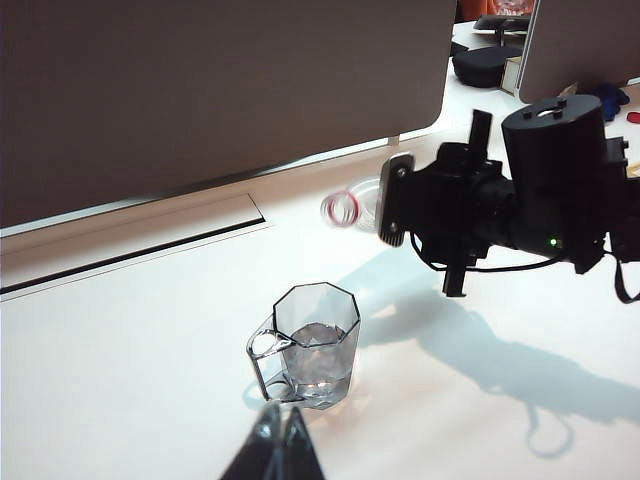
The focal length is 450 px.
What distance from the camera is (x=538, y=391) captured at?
45.7cm

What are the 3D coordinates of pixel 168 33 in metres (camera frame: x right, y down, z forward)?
(-0.210, -0.273, 0.600)

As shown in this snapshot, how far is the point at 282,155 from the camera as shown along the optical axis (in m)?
0.79

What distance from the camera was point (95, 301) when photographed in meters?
0.57

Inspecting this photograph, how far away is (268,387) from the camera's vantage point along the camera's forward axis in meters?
0.45

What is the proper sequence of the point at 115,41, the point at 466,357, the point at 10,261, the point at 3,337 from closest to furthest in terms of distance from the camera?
the point at 466,357 → the point at 3,337 → the point at 115,41 → the point at 10,261

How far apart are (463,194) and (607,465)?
0.27m

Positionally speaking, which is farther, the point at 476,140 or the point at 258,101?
the point at 258,101

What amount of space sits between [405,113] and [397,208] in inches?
20.60

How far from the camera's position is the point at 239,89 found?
687mm

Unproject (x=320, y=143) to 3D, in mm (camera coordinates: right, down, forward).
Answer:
(-14, -175, 812)

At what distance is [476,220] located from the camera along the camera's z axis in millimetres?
392

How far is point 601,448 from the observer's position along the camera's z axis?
0.41m

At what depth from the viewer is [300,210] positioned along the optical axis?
724 millimetres

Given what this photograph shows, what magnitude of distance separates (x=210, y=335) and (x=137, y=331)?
0.09 m

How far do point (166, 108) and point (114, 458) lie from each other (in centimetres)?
46.0
